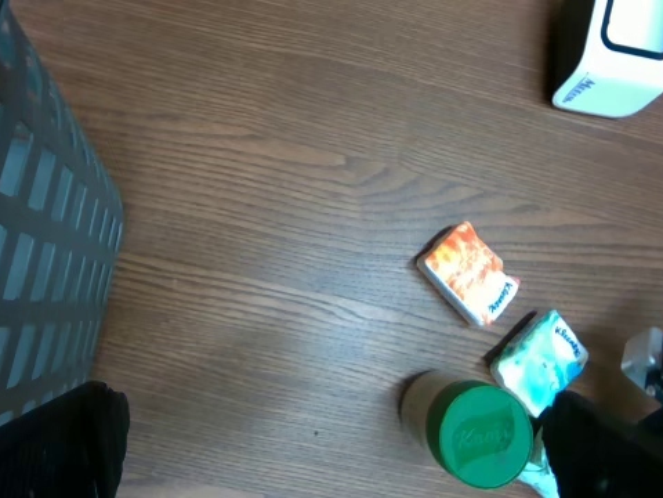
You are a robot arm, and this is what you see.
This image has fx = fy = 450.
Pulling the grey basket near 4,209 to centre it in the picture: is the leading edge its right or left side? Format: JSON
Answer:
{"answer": "right"}
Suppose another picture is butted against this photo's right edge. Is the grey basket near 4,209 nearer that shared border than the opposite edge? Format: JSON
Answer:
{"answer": "no"}
